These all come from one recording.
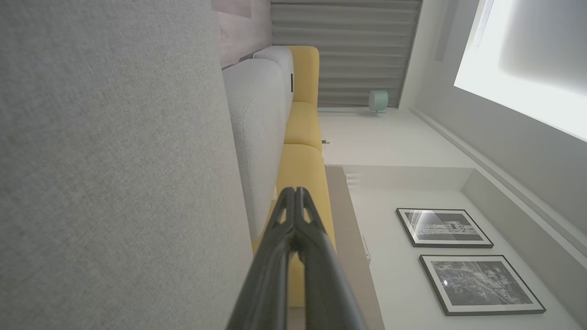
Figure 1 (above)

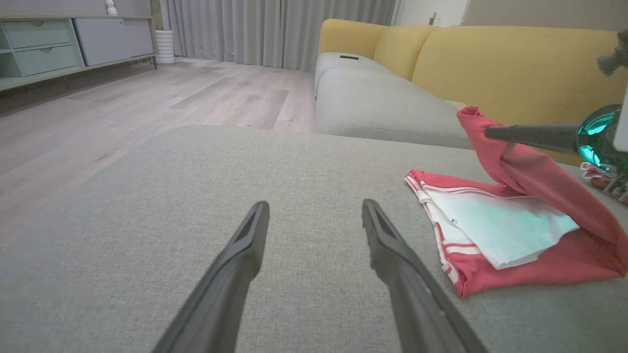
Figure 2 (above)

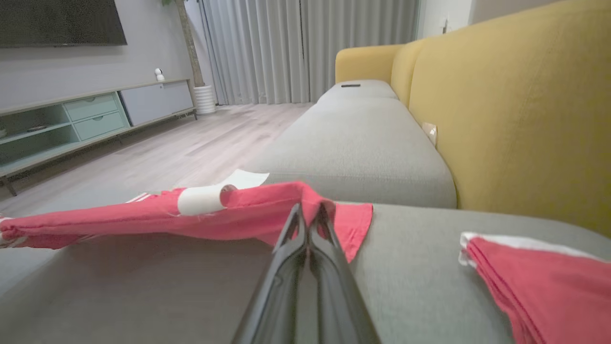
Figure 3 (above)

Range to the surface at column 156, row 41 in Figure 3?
The surface at column 156, row 41 in Figure 3 sits about 2.73 m away.
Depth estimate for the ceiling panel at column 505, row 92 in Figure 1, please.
Estimated at 2.00 m.
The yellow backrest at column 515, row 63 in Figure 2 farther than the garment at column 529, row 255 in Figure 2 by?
About 0.54 m.
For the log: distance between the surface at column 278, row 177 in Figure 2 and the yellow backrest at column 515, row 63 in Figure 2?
0.93 m
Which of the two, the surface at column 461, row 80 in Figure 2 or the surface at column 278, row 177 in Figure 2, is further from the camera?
The surface at column 461, row 80 in Figure 2 is further.
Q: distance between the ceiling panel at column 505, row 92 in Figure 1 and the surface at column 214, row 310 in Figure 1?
approx 2.85 m
